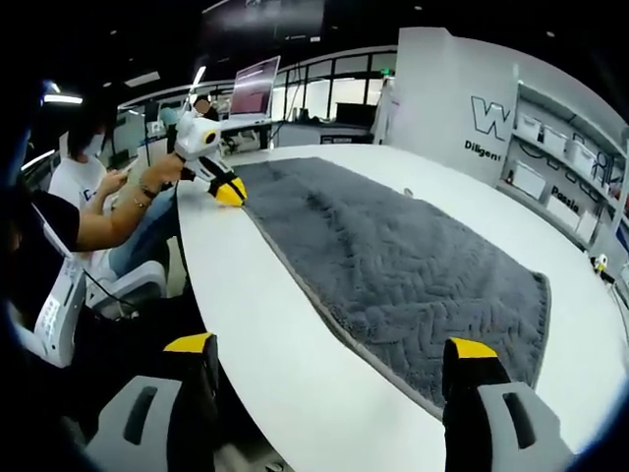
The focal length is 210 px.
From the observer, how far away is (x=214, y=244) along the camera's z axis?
242 mm

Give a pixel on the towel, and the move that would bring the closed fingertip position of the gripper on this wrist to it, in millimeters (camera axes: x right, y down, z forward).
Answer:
(393, 266), offset (63, -31, 94)

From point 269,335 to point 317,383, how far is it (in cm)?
5.5

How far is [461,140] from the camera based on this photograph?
6.463ft

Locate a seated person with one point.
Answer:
[83,162]

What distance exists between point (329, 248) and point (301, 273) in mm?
52

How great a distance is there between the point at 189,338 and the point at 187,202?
0.35 meters

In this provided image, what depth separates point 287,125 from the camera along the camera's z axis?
250.4cm

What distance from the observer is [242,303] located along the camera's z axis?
0.575ft

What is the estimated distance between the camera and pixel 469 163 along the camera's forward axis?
6.623 feet

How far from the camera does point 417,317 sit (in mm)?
163

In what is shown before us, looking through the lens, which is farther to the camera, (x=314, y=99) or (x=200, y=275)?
(x=314, y=99)

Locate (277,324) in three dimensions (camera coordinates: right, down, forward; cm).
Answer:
(-4.0, 6.7, 16.2)

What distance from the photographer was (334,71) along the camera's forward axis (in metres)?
3.41

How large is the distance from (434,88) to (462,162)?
1.05m

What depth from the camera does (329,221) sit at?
28.9cm

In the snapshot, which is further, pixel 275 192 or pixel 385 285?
pixel 275 192

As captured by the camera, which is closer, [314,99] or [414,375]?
[414,375]

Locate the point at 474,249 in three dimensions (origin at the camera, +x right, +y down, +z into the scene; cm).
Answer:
(23.4, 0.7, 26.9)

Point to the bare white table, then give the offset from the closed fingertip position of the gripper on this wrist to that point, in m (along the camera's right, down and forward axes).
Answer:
(276, 334), offset (-0.051, 0.018, 0.026)
